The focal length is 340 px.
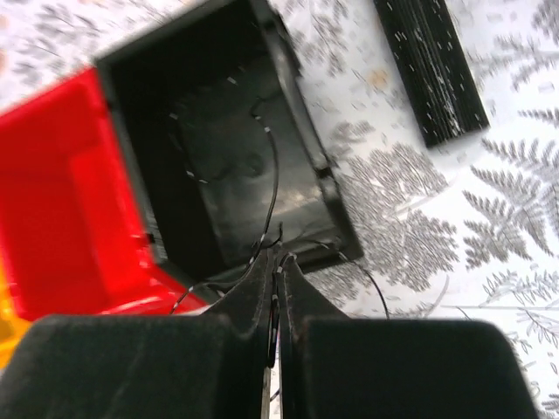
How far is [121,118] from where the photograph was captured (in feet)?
0.70

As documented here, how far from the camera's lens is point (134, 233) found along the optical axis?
212 millimetres

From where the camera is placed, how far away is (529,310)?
0.754 ft

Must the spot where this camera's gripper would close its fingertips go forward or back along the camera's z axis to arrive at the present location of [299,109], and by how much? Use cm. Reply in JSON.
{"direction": "forward", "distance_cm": 3.7}

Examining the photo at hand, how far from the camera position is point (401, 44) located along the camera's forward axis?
22.2 centimetres

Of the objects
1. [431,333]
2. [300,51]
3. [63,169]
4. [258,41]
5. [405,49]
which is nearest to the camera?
[431,333]

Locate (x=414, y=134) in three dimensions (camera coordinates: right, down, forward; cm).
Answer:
(9.7, -5.7, 24.6)

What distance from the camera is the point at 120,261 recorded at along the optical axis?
30.5 cm

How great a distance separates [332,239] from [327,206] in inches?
1.50

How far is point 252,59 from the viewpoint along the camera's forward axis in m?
0.26

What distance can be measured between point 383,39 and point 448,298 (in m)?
0.19

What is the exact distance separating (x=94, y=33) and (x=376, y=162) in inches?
11.06

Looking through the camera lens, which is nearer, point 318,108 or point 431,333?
point 431,333

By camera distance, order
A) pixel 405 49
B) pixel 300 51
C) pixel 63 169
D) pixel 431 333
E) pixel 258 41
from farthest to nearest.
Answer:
pixel 63 169, pixel 300 51, pixel 258 41, pixel 405 49, pixel 431 333

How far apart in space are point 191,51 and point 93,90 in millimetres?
69

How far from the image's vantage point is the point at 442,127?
0.692 ft

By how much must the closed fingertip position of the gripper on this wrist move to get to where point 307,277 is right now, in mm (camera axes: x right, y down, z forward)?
(23, 31, 118)

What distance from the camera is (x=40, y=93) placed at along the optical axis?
23.2 cm

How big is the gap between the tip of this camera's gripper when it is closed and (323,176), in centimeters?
5.8

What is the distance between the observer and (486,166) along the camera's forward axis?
235 mm

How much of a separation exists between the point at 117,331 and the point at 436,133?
0.22m

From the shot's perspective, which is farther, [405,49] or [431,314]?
[431,314]

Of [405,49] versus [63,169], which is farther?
[63,169]

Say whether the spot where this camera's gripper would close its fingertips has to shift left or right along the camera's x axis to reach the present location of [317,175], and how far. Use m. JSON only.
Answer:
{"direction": "right", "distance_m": 0.022}

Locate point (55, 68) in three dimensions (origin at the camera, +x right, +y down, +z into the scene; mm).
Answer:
(-215, -139, 325)

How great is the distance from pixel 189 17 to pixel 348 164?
143mm

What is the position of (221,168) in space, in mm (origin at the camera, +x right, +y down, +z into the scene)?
(-47, -36, 279)
